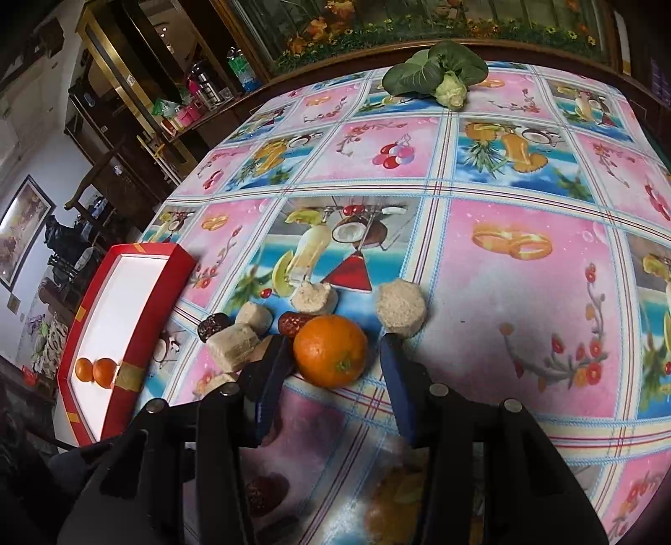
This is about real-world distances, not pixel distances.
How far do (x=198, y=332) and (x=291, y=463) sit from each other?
0.357ft

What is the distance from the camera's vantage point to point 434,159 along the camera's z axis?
0.631 feet

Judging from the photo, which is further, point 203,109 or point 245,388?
point 203,109

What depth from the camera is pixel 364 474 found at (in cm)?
9.4

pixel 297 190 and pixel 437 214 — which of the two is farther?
pixel 297 190

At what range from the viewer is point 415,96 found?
285mm

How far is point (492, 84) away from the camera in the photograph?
23.3 cm

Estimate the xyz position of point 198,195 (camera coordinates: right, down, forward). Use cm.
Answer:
(-20.8, -12.7, 34.9)

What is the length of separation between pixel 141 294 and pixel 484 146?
0.396m

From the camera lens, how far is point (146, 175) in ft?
8.835

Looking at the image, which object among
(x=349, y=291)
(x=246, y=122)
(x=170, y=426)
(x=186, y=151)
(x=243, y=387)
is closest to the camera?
(x=170, y=426)

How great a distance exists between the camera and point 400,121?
252 millimetres

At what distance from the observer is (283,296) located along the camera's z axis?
0.172m

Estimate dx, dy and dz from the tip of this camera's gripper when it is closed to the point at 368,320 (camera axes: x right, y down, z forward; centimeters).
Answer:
(1.9, -1.3, 1.0)

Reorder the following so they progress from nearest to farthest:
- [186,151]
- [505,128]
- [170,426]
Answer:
[170,426] → [505,128] → [186,151]

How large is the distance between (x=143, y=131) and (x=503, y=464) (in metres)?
2.784

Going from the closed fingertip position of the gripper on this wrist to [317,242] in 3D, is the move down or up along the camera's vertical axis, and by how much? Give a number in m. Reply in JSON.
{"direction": "up", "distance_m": 0.061}

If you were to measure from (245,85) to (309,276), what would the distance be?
148.3 cm

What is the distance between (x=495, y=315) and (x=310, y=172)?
0.214 meters

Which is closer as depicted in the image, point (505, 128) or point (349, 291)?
point (349, 291)

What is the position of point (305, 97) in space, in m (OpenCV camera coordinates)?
(-0.054, -0.352, 0.418)

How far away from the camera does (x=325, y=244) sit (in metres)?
0.183

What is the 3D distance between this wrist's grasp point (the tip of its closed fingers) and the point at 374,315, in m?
0.028

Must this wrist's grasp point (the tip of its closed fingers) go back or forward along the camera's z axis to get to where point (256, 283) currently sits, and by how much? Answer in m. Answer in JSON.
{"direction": "forward", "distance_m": 0.060}

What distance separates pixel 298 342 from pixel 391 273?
70 millimetres

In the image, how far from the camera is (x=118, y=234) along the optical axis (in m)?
2.852

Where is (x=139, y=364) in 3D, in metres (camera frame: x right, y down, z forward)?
(-0.176, 0.080, 0.177)
